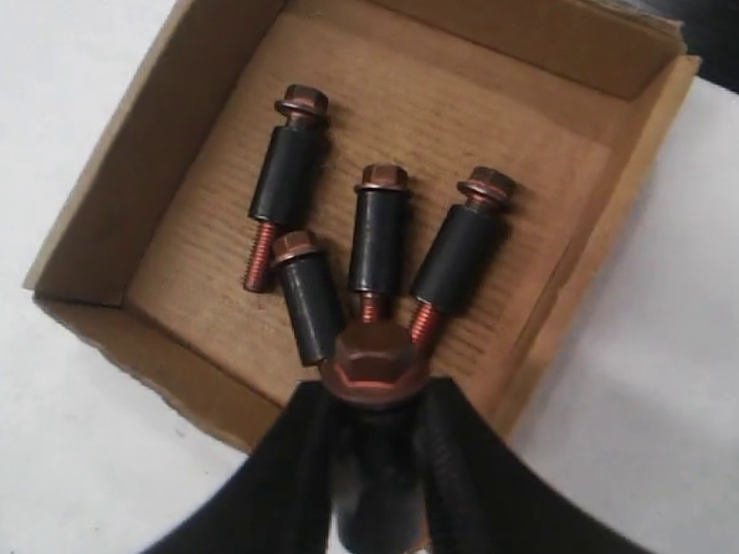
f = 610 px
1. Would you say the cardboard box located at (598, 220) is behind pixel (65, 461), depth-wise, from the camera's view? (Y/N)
N
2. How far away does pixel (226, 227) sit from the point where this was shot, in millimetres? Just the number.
234
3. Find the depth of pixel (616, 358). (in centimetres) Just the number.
20
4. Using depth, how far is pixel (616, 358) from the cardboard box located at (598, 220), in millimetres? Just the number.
58
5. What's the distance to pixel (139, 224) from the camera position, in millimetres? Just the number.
231
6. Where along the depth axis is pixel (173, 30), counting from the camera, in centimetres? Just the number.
20
